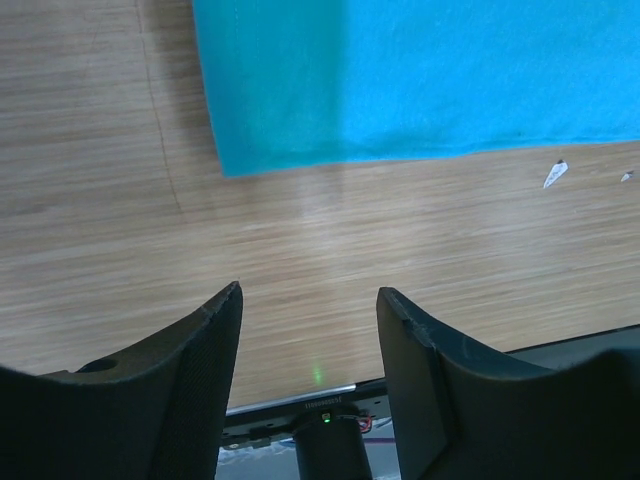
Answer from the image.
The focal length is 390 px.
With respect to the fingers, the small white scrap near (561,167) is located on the right.
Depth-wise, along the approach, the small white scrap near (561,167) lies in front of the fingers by seven centimetres.
